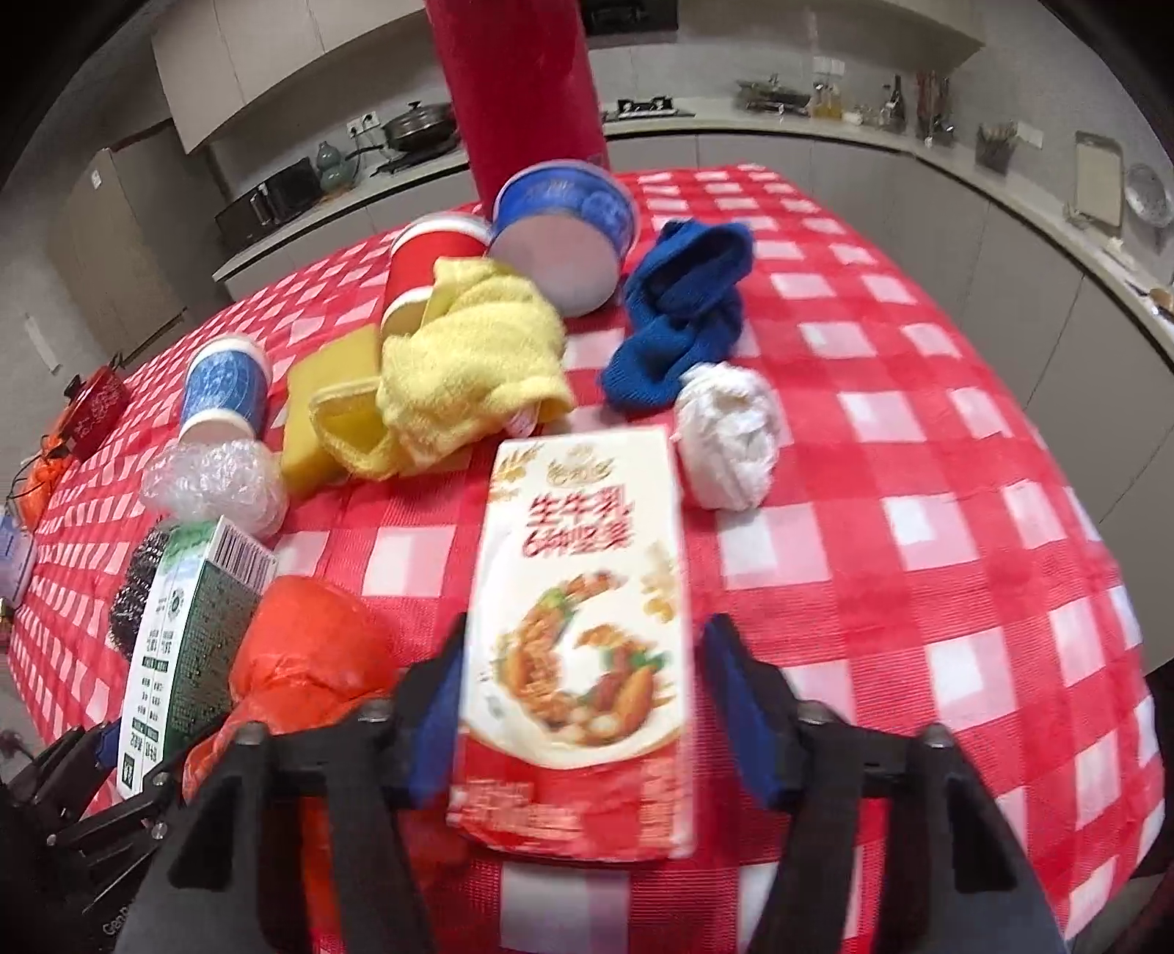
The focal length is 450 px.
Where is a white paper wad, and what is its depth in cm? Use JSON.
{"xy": [727, 441], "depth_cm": 12.7}
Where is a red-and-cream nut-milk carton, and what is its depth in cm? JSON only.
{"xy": [588, 602], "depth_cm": 10.1}
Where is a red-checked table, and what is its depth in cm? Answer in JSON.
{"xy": [954, 514], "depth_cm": 12.6}
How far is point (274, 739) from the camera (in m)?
0.066
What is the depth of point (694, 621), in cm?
12.7
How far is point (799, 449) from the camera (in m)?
0.156
